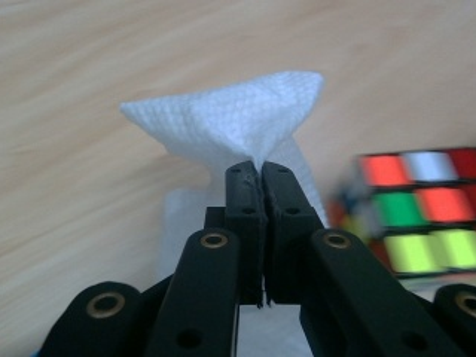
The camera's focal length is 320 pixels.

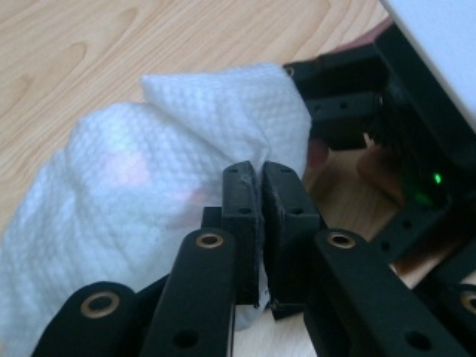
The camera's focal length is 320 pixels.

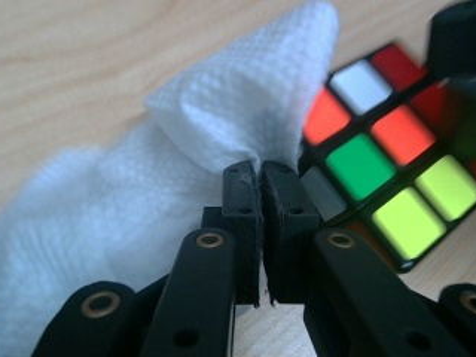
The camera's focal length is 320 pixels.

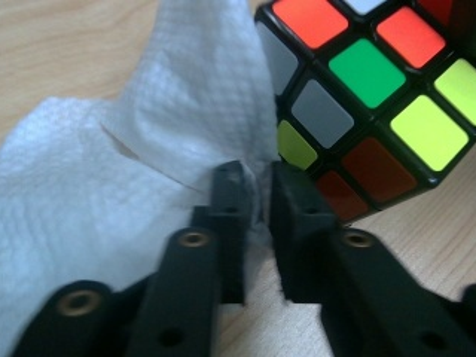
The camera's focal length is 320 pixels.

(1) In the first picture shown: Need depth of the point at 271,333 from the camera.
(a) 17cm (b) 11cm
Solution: a
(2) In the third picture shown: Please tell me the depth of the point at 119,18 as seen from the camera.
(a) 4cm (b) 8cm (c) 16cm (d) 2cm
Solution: c
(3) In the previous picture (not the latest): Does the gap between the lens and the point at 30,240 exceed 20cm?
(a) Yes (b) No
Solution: b
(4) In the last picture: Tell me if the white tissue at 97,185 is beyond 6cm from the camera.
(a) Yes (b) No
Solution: a
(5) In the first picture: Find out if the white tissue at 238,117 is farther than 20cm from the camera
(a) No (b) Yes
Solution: a
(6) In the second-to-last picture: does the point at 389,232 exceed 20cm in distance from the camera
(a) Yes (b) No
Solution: b
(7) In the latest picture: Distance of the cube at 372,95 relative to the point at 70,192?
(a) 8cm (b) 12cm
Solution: a
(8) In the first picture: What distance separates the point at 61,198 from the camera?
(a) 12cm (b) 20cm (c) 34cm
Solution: b
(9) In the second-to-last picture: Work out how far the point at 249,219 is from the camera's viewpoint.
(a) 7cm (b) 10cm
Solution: a
